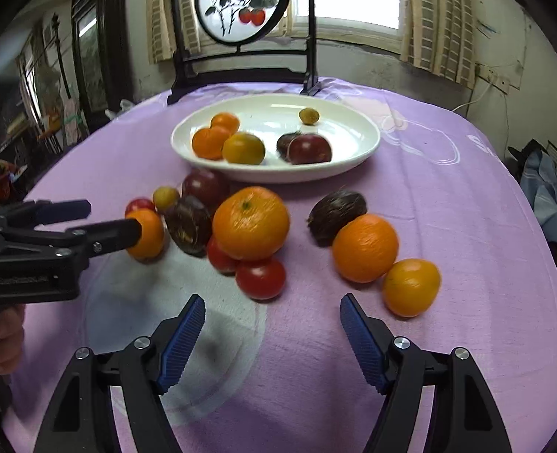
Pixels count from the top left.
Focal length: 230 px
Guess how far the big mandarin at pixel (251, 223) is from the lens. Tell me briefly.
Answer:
Roughly 4.5 inches.
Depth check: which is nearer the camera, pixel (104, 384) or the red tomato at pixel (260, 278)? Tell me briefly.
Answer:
Pixel (104, 384) is closer to the camera.
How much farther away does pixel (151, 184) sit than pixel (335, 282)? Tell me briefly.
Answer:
My estimate is 3.2 inches.
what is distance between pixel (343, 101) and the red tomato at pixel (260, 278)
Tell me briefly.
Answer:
15.6 inches or so.
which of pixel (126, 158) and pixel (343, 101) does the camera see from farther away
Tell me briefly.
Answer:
Pixel (343, 101).
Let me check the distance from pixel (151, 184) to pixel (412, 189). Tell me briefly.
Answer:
Just about 11.4 inches.
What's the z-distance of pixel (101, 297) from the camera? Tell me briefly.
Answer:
It's roughly 5.3 inches from the lens.
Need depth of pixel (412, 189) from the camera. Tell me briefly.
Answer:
8.4 inches or so.
